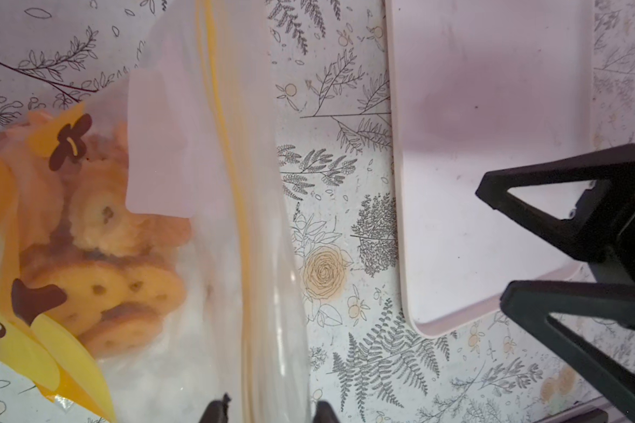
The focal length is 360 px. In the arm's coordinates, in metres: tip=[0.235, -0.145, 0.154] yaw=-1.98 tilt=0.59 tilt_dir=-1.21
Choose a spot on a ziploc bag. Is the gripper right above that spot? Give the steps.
Ziploc bag: pixel (146, 301)
Going straight down, the gripper lands at: (171, 280)
Offset right in the picture ≈ -0.020 m
Offset up in the picture ≈ 0.002 m
Picture right, in the arm's axes = (cos(yaw), sin(yaw)) = (cos(-1.98), sin(-1.98)) = (-0.398, -0.917)
Picture up, in the arm's axes = (-sin(yaw), cos(yaw)) = (0.917, -0.398)
Move = offset right × picture right + offset up × picture up = -0.020 × (-0.398, -0.917) + 0.002 × (0.917, -0.398) = (0.010, 0.018) m
New position = tip + move = (0.235, -0.145) + (0.010, 0.018) = (0.245, -0.127) m
Length of the move = √(0.010² + 0.018²) = 0.021 m
Lined up (within 0.02 m)? 0.021 ≥ 0.02, so no
